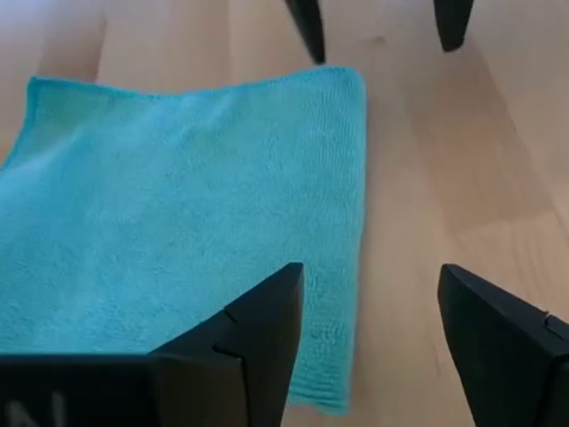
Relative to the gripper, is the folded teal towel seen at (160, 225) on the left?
Yes

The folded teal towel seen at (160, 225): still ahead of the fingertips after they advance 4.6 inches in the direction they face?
No

